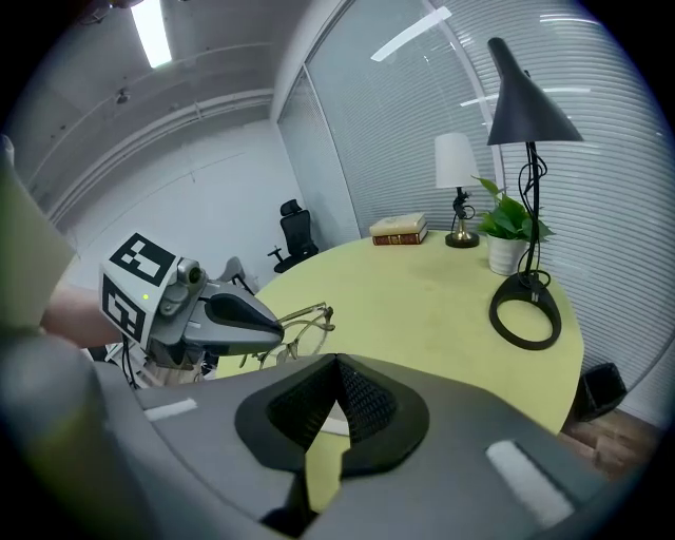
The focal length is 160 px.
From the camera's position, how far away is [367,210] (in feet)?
4.064

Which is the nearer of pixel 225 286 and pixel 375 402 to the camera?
pixel 375 402

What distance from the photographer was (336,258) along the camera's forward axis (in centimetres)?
73.5

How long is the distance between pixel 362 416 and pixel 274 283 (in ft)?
2.288

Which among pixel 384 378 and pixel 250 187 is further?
pixel 250 187

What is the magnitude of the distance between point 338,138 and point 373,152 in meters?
0.416

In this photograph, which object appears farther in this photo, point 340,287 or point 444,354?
point 340,287

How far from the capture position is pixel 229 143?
1.648 m

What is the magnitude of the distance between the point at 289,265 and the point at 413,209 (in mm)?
1554

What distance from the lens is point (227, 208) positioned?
6.146 ft

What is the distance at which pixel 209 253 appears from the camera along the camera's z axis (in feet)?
6.199

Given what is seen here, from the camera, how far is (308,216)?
6.558 feet

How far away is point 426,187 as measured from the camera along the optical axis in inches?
29.31

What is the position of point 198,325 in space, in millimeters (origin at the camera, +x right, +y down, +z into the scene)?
(-130, 50, 117)

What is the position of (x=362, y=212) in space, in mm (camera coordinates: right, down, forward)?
(214, -507, 1304)

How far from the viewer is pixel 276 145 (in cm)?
191.1

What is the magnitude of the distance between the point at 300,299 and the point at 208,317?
0.375m

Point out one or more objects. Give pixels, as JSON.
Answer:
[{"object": "glasses", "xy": [300, 322]}]
